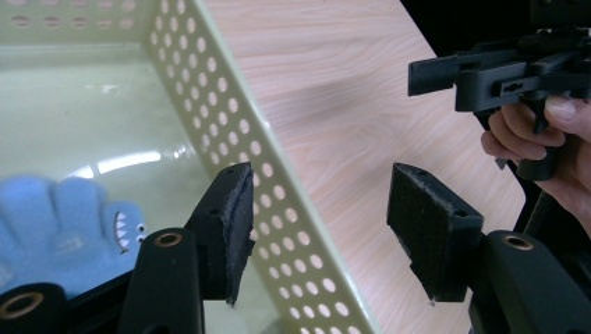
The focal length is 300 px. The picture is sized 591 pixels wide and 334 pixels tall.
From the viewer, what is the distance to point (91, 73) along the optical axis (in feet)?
0.698

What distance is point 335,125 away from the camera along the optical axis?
337 mm

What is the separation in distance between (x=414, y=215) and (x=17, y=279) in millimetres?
173

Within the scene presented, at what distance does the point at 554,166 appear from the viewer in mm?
245

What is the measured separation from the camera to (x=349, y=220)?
0.295 meters

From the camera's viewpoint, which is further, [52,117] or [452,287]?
[52,117]

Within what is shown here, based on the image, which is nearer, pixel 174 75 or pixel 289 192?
pixel 289 192

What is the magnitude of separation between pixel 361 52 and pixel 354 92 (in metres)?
0.087

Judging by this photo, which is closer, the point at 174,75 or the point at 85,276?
the point at 85,276

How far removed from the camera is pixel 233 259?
76 mm

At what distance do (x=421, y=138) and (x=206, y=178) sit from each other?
32.0 cm

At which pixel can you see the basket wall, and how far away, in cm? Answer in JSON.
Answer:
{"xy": [230, 118], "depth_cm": 19.1}

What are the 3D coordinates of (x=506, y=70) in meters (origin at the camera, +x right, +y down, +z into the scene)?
(0.121, -0.056, 0.172)

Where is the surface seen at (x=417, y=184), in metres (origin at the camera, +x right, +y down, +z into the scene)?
(0.034, 0.005, 0.084)

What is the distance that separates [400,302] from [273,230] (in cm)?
17.6

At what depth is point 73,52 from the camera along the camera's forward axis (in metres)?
0.211

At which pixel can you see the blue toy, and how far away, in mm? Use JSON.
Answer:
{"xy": [63, 230], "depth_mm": 157}

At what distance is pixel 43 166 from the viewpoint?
179 millimetres

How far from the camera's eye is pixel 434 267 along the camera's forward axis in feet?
0.246
